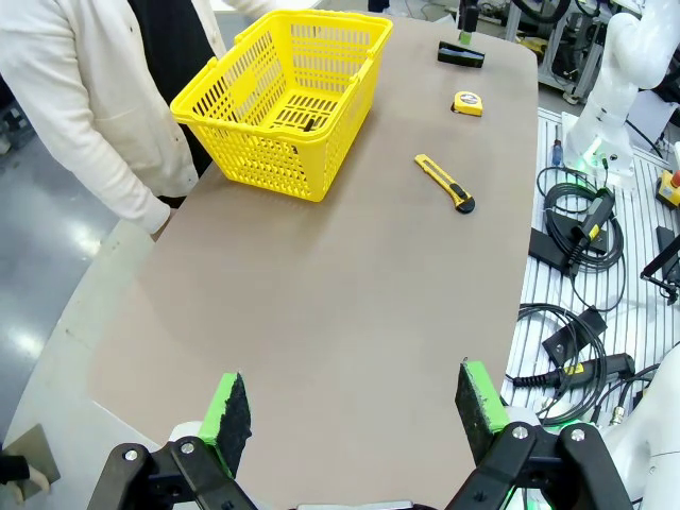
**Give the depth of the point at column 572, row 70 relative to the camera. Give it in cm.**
Around 200.0 centimetres

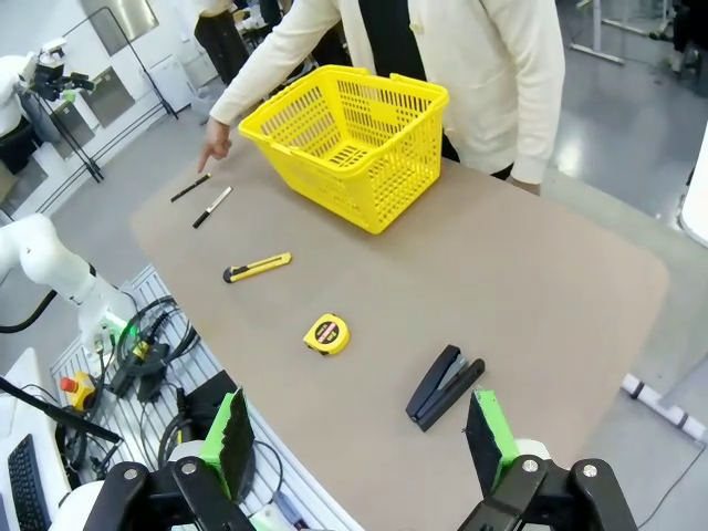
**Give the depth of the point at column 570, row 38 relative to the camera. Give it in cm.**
Around 271.0 centimetres

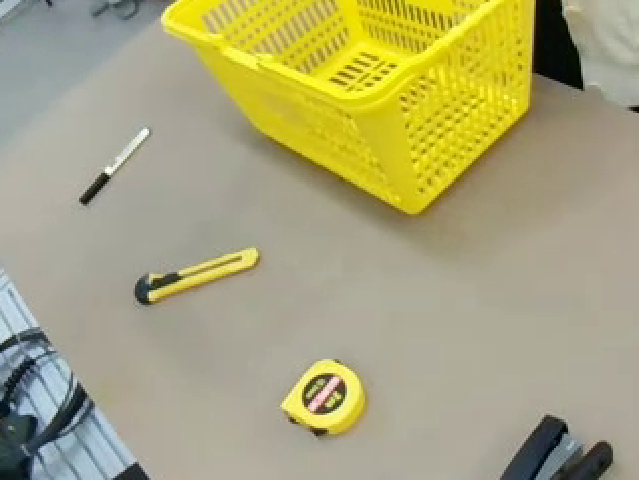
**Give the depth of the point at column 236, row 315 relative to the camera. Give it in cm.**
Around 72.0 centimetres

